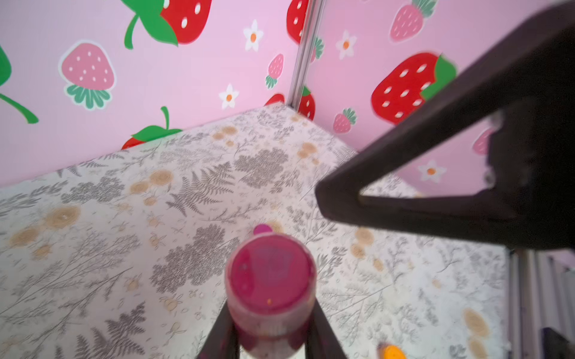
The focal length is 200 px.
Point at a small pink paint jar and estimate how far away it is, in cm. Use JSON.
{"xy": [278, 251], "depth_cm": 7.1}
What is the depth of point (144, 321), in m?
0.238
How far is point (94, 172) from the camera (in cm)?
36.4
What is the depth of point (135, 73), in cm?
36.7
